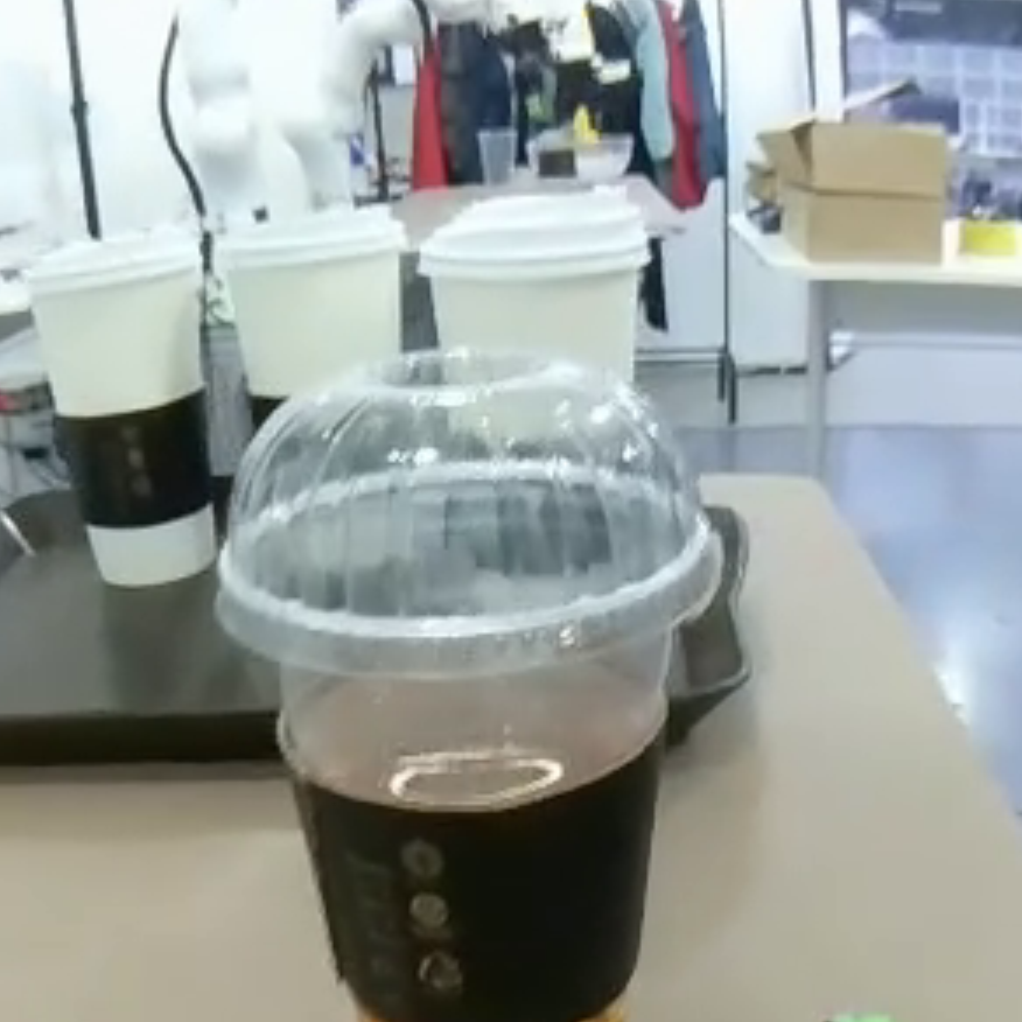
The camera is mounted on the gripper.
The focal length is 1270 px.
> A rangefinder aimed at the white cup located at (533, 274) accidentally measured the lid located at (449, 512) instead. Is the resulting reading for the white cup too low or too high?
too low
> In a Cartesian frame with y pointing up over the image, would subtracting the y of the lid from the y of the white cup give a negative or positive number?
positive
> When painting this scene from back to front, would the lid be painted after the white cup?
yes
